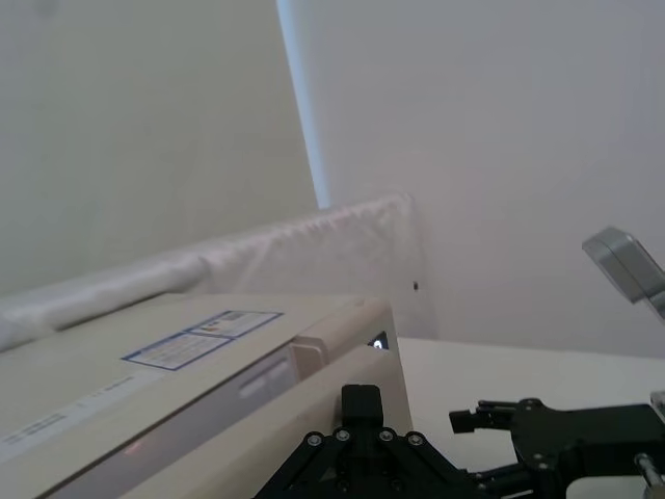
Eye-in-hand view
> Tell me how far into the scene the surface at (241,187) sits, measured from the camera.
75.7 cm.
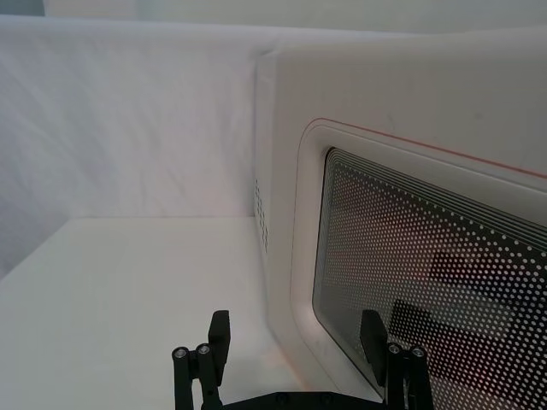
> Tell me how far into the scene the surface at (215,259) sits, measured from the camera.
45.6 cm.
